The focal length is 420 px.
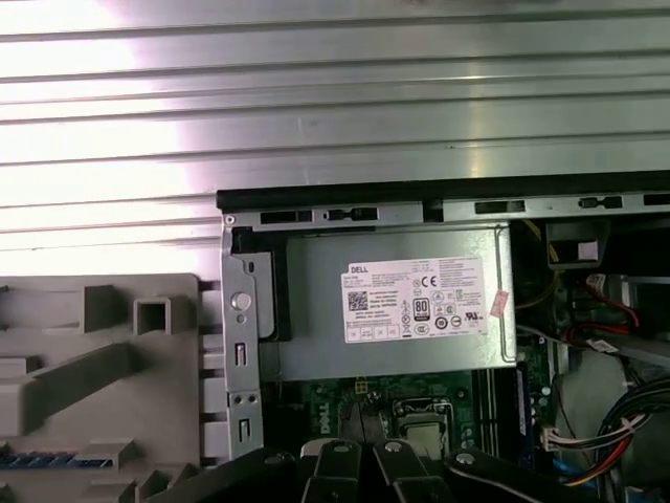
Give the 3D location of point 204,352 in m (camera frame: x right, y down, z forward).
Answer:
(-0.117, 0.086, 0.374)

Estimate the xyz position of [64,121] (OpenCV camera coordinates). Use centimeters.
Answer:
(-24.8, -12.6, 37.8)

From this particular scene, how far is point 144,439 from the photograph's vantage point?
1.196 feet

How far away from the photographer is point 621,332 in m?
0.307

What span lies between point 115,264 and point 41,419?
0.524ft

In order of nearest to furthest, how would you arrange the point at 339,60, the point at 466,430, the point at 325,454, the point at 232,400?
1. the point at 325,454
2. the point at 232,400
3. the point at 466,430
4. the point at 339,60

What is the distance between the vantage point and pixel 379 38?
385 millimetres

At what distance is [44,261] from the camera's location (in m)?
0.374

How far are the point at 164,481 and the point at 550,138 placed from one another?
46.0 centimetres

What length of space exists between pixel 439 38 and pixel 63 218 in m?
0.386

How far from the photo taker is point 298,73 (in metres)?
0.383

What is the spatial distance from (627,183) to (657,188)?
1.8 cm

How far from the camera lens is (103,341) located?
0.366 meters

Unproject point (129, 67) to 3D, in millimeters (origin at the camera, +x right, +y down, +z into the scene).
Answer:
(-189, -176, 381)

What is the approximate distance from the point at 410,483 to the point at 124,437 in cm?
35.3

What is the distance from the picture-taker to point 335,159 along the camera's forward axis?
1.252ft

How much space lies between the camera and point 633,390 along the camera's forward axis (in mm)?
321

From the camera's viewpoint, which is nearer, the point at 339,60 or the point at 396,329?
the point at 396,329

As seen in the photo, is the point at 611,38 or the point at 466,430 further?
the point at 611,38

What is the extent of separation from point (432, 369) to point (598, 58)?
0.359m

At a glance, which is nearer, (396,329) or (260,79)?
(396,329)

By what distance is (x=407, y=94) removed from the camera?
385 mm

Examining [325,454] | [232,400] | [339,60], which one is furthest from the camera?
[339,60]
